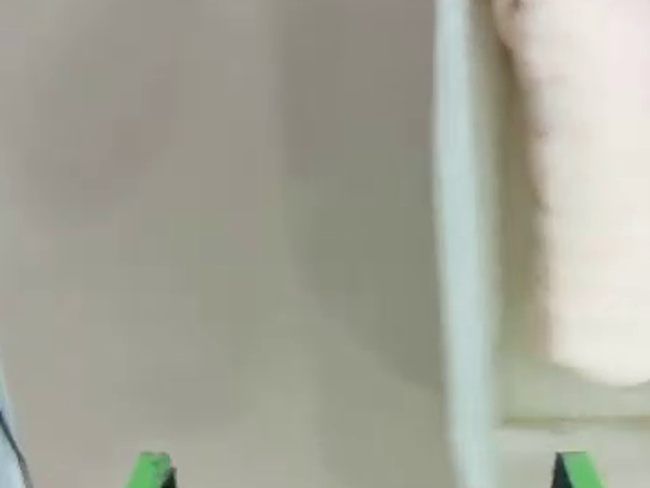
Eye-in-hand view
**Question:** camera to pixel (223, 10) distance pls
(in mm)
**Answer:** 352

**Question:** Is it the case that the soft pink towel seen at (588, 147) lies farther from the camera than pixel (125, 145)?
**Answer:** No

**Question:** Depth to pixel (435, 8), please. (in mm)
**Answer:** 328

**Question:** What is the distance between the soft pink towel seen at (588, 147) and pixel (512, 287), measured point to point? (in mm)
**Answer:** 109

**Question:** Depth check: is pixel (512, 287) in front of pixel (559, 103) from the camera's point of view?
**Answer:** No

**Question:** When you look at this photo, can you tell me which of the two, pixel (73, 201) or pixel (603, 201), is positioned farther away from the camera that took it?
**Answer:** pixel (73, 201)

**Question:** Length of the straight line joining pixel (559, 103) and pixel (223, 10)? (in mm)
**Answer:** 194

